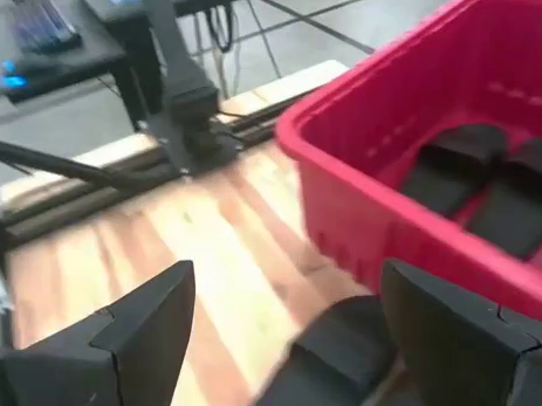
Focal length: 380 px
the spot at (28, 33) vs the spot at (239, 296) closest = spot at (239, 296)
the spot at (33, 38) camera range (centimetres) = 94.4
the spot at (443, 364) depth (centimetres) = 8.0
